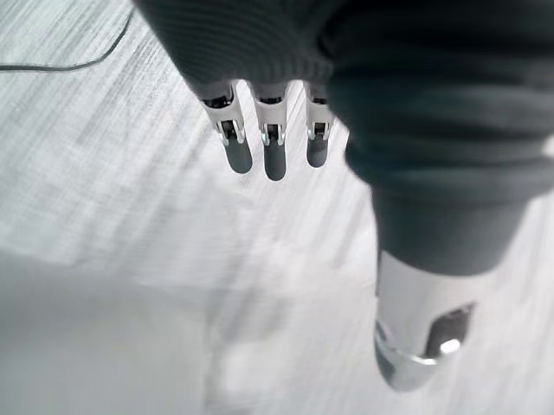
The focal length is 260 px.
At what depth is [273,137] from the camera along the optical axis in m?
0.176

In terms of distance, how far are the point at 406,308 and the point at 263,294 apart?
52.9 centimetres

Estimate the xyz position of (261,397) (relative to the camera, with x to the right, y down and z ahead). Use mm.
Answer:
(-47, 377, 536)

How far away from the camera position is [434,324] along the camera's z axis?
65mm

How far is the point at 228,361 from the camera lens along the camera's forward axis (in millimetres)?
526

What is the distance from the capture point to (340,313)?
61.8 centimetres

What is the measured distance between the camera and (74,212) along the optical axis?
18.82 inches

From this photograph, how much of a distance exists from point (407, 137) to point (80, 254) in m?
0.585

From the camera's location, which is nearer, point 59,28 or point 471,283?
point 471,283

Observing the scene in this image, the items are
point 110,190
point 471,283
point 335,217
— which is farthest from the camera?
point 335,217

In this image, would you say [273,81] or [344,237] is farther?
[344,237]

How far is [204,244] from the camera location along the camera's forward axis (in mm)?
541

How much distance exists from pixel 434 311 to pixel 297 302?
0.555 m

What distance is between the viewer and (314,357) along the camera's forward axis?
583 millimetres

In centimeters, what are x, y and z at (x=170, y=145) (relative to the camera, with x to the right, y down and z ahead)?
(-23.8, -14.4, 54.6)

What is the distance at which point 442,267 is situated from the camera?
55 mm

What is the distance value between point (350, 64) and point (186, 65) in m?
0.040

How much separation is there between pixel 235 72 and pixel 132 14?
703 millimetres

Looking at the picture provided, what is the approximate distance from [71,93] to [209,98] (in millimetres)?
591

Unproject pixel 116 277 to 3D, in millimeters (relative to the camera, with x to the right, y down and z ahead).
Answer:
(-313, 117, 485)

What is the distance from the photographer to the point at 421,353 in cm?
7.1

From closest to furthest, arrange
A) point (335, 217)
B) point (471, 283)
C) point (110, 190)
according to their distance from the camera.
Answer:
1. point (471, 283)
2. point (110, 190)
3. point (335, 217)

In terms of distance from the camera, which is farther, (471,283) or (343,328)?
(343,328)
